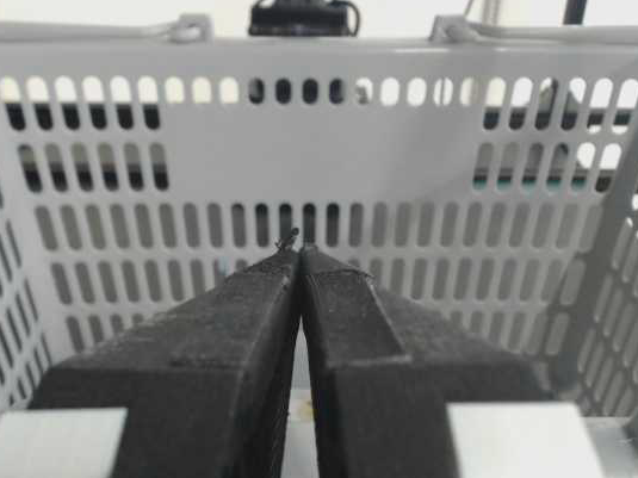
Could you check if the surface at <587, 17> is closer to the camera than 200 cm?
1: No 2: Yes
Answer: 2
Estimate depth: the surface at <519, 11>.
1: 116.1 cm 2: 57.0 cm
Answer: 1
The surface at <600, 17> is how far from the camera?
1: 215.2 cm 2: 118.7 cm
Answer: 2
